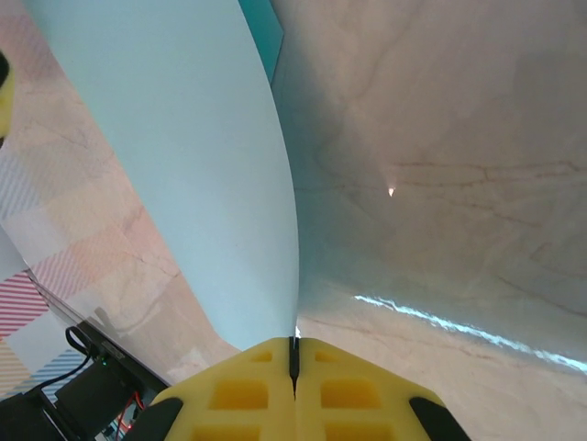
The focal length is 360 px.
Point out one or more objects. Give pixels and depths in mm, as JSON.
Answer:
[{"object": "table", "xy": [440, 138], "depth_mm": 69}, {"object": "sheet", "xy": [183, 165], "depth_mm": 127}]

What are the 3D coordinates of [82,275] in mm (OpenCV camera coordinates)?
(-190, 49, 328)

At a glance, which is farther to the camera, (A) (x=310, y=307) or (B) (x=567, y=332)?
(A) (x=310, y=307)

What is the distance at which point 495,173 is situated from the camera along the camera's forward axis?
0.065 m

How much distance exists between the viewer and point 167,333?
0.801ft

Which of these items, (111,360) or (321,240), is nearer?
(321,240)

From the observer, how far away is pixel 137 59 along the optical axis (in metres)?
0.116

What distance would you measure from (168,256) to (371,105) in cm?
13.7

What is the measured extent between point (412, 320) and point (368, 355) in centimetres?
2.7

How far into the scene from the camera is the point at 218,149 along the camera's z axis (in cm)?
11.0

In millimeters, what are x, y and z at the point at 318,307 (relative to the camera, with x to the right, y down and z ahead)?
(10, 29, 121)

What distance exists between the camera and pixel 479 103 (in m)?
0.062

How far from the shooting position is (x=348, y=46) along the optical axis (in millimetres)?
71

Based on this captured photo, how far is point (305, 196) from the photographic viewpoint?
9.9 cm

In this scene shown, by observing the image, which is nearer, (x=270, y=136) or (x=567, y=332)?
(x=567, y=332)

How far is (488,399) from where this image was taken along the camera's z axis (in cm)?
9.4

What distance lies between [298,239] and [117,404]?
36.8 centimetres
